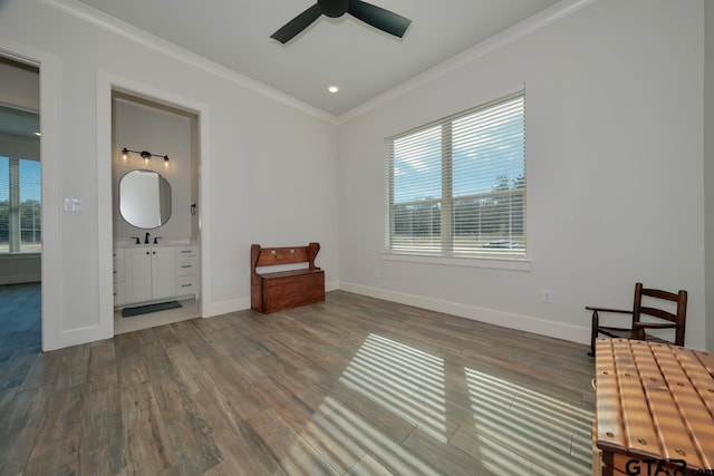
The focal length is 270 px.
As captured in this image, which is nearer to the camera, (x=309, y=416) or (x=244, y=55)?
(x=309, y=416)

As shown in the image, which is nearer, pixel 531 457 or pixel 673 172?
pixel 531 457

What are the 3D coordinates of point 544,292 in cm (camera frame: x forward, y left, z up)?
(252, -179, -52)

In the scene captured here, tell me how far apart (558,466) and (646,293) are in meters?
1.65

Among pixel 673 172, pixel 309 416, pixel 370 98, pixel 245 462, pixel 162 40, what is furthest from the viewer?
pixel 370 98

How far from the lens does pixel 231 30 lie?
8.71 ft

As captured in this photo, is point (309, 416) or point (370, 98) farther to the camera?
point (370, 98)

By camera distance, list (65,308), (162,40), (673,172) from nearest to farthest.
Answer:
1. (673,172)
2. (65,308)
3. (162,40)

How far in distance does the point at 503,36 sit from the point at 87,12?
3.93 meters

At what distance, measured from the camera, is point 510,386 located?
1.72m

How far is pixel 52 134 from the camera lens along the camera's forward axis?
2248 millimetres

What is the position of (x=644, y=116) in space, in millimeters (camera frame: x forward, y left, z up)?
(2053, -2221, 940)

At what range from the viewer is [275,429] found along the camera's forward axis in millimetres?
1355

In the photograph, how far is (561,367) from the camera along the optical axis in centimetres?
194

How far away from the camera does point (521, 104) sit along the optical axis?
268 centimetres

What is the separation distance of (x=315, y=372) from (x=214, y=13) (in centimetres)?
324

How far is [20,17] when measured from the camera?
2.15m

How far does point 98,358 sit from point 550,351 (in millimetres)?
3652

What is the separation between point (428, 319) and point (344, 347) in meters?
1.17

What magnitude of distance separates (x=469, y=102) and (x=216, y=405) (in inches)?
140

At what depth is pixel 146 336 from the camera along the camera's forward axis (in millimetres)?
2594

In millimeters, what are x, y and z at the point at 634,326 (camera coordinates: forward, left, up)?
(1710, -1785, -568)

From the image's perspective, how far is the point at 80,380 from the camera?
1.80 m
